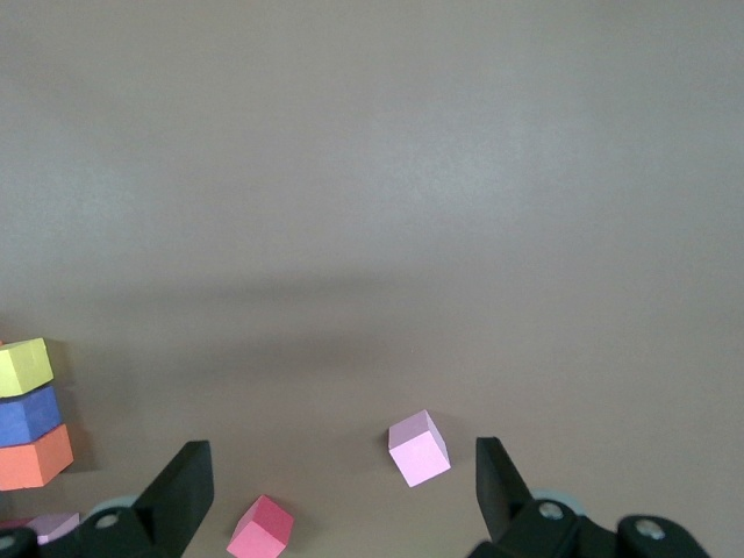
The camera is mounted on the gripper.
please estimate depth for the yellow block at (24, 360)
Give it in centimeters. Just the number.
59.5
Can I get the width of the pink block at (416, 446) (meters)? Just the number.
0.066
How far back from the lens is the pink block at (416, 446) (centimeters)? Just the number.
57.5
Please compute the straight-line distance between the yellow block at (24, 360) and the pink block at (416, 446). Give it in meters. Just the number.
0.532
